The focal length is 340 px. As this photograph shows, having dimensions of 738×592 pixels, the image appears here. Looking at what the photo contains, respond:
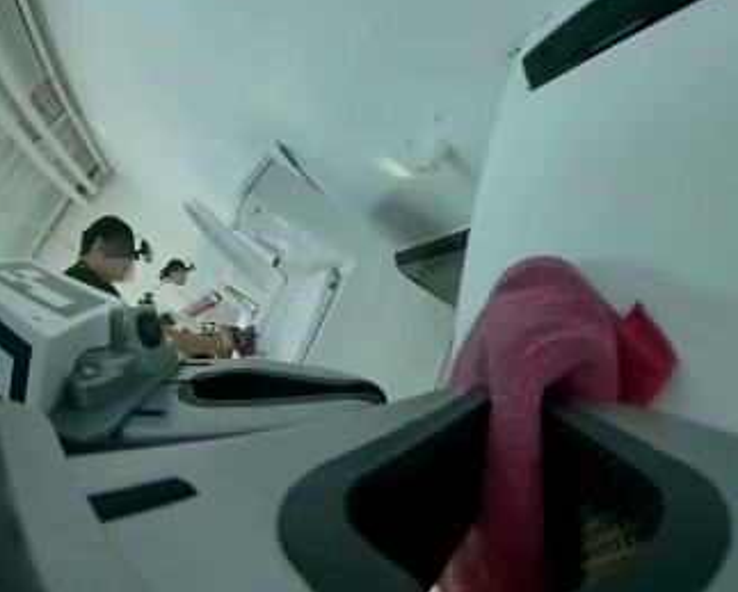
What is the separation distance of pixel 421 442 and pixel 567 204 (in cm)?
16.1

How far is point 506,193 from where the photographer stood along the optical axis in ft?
0.750

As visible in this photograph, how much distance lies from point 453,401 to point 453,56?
672mm

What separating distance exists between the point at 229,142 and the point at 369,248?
2.982 ft

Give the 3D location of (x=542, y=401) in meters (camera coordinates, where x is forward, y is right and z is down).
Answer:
(0.095, 0.049, 0.034)

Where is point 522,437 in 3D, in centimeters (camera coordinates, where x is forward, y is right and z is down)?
(9.6, 4.3, 4.5)

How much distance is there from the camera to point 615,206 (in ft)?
0.457

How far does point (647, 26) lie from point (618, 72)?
0.145 feet

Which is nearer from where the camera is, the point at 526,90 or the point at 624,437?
the point at 624,437

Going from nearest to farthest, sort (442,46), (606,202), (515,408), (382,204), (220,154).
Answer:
1. (515,408)
2. (606,202)
3. (442,46)
4. (382,204)
5. (220,154)

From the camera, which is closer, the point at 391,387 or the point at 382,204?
the point at 391,387

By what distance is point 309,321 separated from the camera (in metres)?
0.902

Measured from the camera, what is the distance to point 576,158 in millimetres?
171

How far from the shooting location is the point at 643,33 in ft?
0.435

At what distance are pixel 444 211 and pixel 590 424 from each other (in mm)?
1061

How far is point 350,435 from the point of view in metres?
0.085

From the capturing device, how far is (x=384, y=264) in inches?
38.14

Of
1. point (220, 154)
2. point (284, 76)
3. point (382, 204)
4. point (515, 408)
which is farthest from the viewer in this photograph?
point (220, 154)

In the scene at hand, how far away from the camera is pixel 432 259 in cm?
144.5

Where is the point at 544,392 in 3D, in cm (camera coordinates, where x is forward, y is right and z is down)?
(9.5, 5.0, 3.1)

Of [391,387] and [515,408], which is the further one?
[391,387]

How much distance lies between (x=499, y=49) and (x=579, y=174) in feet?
1.611

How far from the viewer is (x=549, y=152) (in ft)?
0.642
